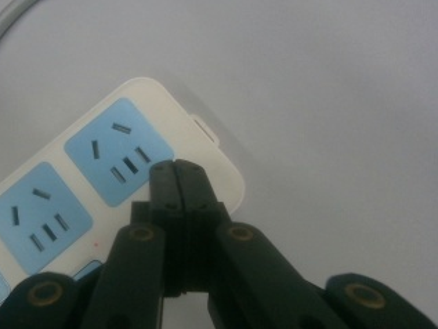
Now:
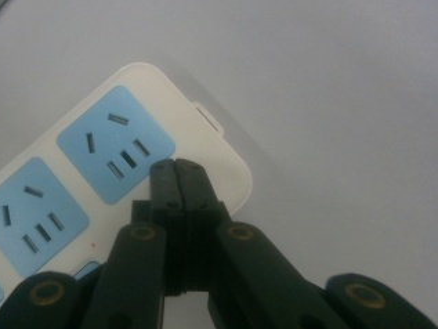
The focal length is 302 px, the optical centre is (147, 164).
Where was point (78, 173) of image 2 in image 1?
[83, 177]
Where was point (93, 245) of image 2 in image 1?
[95, 244]
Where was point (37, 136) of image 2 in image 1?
[45, 143]
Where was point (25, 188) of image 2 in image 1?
[33, 190]
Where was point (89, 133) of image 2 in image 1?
[94, 140]
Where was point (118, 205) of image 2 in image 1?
[120, 207]
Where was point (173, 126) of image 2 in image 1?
[172, 135]
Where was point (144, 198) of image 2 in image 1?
[143, 199]
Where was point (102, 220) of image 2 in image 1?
[105, 221]
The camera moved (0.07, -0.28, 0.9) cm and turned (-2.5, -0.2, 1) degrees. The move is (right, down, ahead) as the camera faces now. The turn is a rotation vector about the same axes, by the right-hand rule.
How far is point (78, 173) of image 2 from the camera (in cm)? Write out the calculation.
In image 1: (83, 177)
Lens distortion: small
Without the rotation = (83, 177) rotated by (2.5, 0.2, -1) degrees = (84, 165)
Disparity in y = 165 − 173 = -8 px, too small to triangulate
Depth by eye ≈ 11.3 cm
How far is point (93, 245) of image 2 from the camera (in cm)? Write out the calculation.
In image 1: (95, 244)
Lens distortion: small
Without the rotation = (95, 244) rotated by (2.5, 0.2, -1) degrees = (98, 231)
Disparity in y = 231 − 245 = -14 px
Pixels from centre = 231 − 164 = 67 px
Depth = (focal length × move down − pixels from centre × move ahead) / disparity = (302 × (-0.28) − 67 × 0.9) / (-14) = (-84.56 − 60.3) / (-14) = -144.86 / (-14) = 10.3 cm
